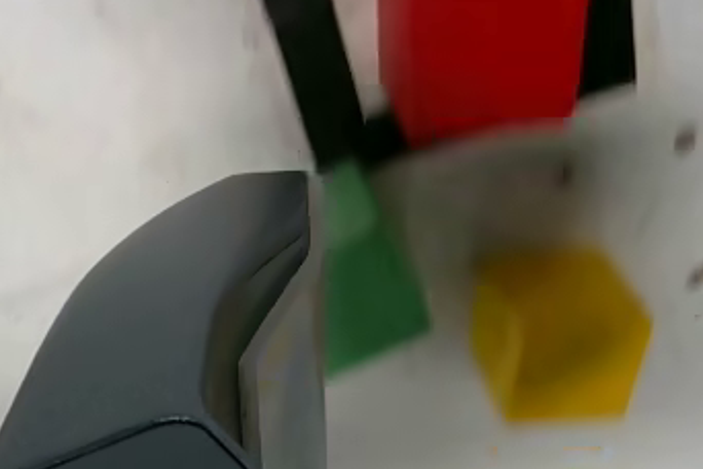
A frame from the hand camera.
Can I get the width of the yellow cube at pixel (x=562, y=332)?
5.4 centimeters
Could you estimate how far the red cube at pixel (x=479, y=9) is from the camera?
17.6 centimeters
